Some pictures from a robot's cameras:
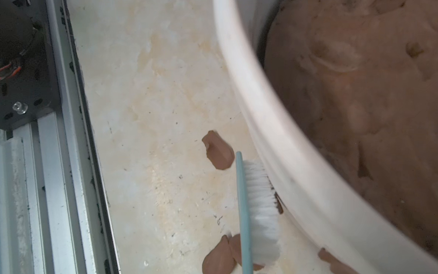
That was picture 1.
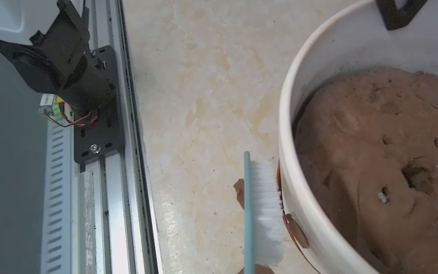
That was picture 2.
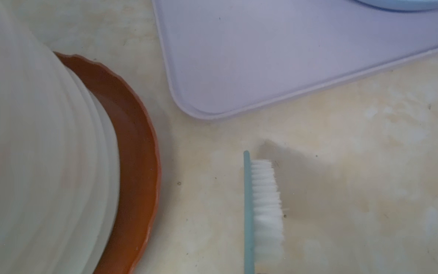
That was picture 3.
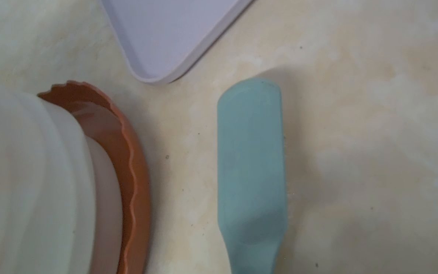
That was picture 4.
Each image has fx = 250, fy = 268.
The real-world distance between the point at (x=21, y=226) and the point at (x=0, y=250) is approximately 1 centimetre.
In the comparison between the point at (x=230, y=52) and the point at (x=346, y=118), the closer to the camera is the point at (x=346, y=118).
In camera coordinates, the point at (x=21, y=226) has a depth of 12 centimetres.
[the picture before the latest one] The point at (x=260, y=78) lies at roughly 20 centimetres from the camera.
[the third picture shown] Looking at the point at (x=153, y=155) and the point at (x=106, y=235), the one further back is the point at (x=153, y=155).
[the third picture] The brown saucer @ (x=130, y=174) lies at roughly 19 centimetres from the camera.
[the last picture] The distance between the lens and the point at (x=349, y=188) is 10 centimetres.
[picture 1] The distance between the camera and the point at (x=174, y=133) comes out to 25 centimetres.
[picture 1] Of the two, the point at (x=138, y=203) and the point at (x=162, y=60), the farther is the point at (x=162, y=60).
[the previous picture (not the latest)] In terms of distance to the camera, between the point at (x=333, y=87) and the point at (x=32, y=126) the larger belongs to the point at (x=333, y=87).
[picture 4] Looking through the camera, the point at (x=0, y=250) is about 11 centimetres away.
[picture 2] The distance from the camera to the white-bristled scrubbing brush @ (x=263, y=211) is 11 centimetres.
